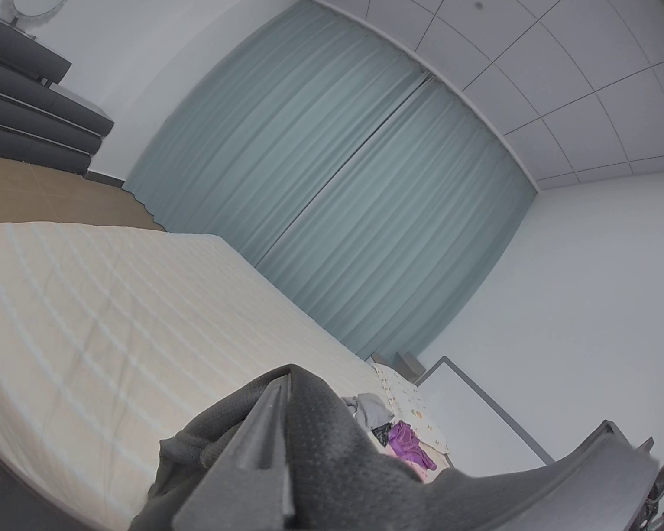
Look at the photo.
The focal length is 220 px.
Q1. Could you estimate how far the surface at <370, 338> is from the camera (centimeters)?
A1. 196.2 cm

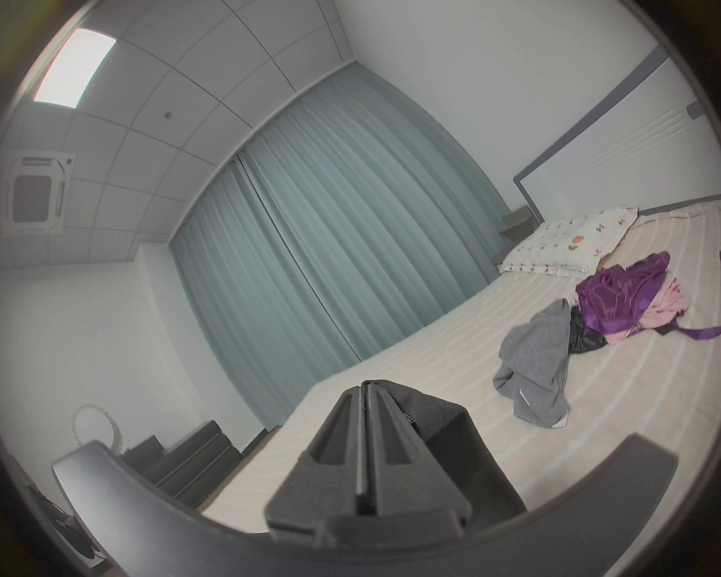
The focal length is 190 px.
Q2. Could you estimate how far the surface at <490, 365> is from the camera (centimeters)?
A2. 46.7 cm

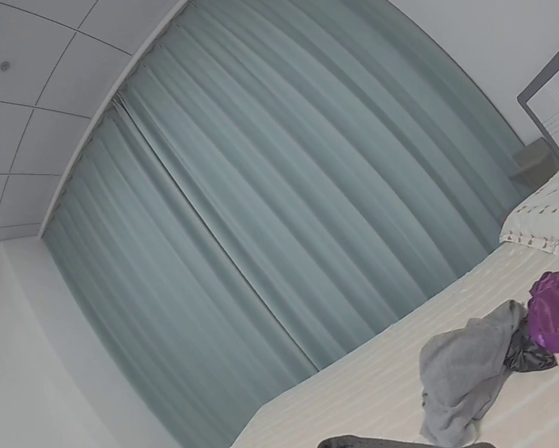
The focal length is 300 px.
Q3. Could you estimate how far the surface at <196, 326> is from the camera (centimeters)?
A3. 201.4 cm

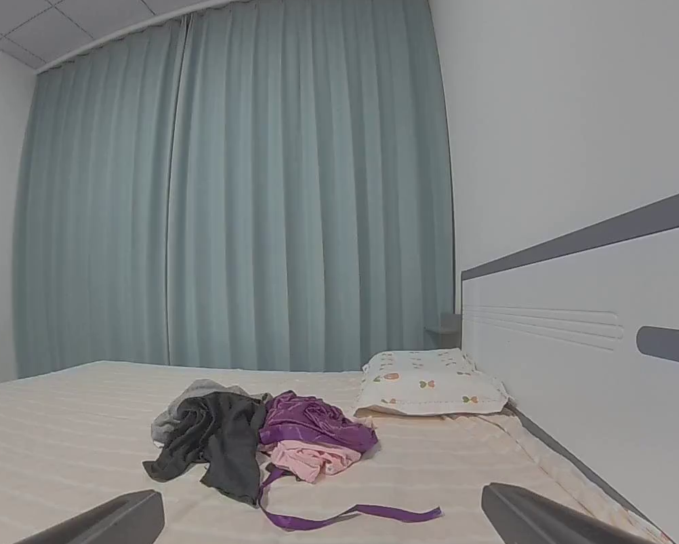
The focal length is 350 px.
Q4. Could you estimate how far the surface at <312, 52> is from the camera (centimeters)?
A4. 206.4 cm

